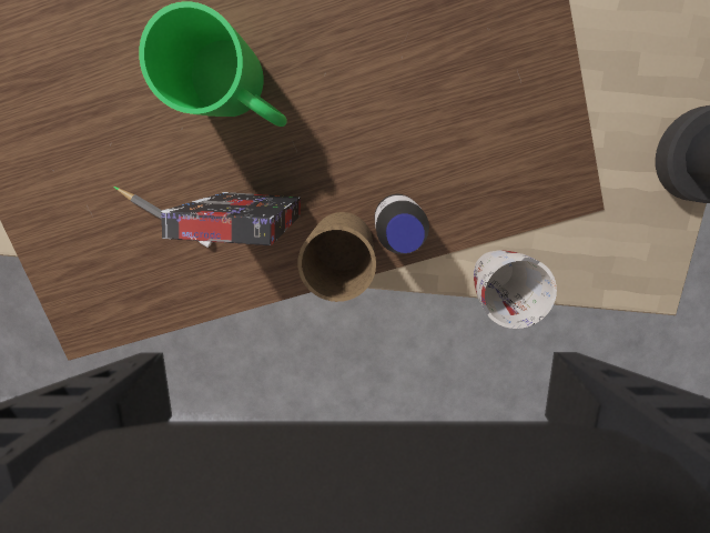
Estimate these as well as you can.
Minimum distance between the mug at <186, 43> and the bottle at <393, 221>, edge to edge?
roughly 4.4 inches
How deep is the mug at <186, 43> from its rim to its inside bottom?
roughly 3.4 inches
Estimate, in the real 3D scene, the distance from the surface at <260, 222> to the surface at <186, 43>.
roughly 7.8 inches
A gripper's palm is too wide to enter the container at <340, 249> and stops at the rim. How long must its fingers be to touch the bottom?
roughly 3.5 inches
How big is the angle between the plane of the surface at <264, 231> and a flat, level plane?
roughly 2°
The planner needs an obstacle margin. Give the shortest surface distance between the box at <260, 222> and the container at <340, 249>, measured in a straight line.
roughly 0.7 inches
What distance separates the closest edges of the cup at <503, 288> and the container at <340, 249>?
roughly 3.7 inches
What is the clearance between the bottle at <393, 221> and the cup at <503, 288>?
roughly 2.4 inches
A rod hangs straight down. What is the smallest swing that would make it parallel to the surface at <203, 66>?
roughly 90°
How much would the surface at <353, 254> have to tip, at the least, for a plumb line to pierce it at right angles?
roughly 0°
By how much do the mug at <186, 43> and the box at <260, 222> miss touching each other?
roughly 2.5 inches
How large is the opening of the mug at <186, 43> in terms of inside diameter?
roughly 2.8 inches
